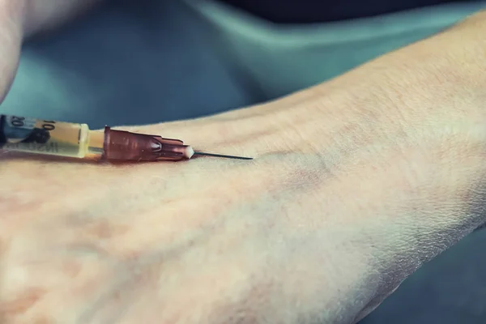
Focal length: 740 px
What's the span of the syringe hub located at (142,147) along its longest direction, in centimeters? Round it. 2 cm
Tell me how far it is between the metal needle shaft located at (222,155) and the syringe hub located at (142,147). Answer in centimeters. Round it. 2 cm
What distance is the metal needle shaft located at (222,155) from the camera at, in centimeters? Round it. 16 cm
